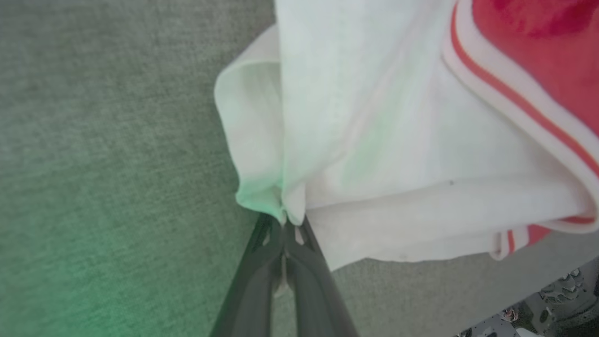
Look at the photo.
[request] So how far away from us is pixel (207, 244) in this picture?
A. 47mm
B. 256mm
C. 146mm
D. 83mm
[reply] D. 83mm
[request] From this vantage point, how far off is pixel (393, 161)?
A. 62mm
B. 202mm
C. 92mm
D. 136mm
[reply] C. 92mm
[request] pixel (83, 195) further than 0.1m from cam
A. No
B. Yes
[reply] A. No
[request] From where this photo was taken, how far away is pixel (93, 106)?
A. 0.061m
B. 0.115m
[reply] A. 0.061m
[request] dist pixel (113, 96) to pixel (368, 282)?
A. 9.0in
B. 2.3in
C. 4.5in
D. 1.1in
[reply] C. 4.5in
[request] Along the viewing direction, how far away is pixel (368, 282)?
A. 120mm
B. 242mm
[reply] A. 120mm
